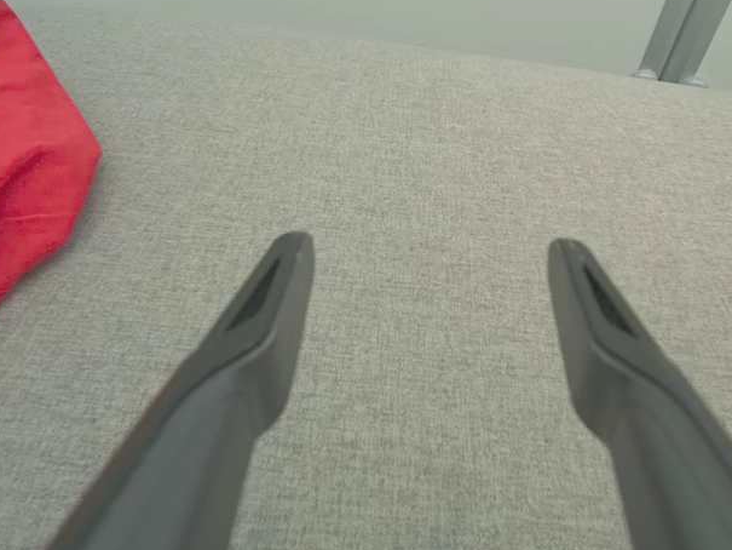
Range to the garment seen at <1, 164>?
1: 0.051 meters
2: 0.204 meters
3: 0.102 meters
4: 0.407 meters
2
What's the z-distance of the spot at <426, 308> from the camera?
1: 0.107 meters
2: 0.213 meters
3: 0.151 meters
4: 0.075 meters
2
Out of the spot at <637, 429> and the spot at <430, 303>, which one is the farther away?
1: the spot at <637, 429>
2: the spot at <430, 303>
2
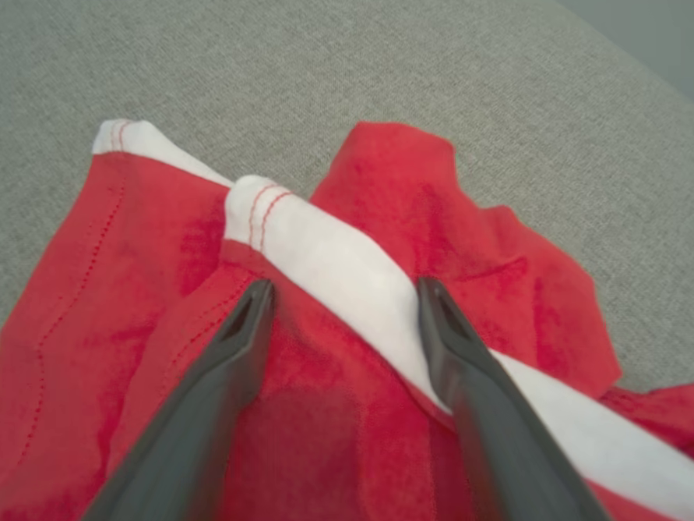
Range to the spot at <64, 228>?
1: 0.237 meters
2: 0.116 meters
2
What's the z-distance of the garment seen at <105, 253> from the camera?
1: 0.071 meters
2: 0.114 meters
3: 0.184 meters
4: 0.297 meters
2
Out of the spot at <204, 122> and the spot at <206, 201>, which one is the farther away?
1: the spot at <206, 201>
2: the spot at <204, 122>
2
